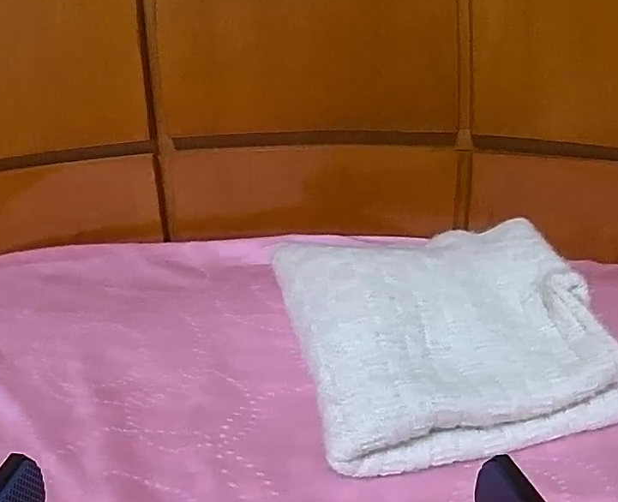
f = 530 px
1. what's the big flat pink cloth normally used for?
covering a surface like a bed
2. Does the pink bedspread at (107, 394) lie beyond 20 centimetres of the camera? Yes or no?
yes
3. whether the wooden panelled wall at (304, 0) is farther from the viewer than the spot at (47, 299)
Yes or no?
yes
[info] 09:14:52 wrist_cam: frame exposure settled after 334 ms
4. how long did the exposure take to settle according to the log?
334 ms
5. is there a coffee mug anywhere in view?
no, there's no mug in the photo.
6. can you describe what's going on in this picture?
a folded white textured knit item is lying on a pink cloth with a faint dotted pattern. behind it is a brown wood-look panelled surface, and two dark gripper tips poke in at the bottom edge.
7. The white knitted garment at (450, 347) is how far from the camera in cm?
~33.7 centimetres
